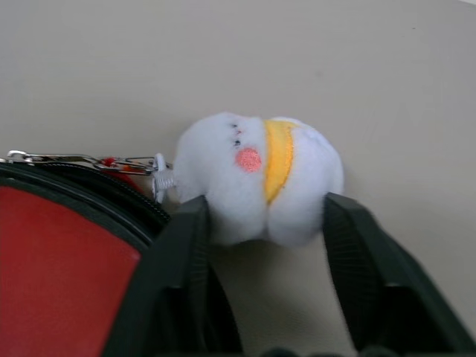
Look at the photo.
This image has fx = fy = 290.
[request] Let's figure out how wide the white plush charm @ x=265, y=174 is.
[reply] Something like 4.1 cm.
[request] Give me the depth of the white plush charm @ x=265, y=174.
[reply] Approximately 9.0 cm.
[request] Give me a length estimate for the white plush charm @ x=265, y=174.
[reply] Around 6.2 cm long.
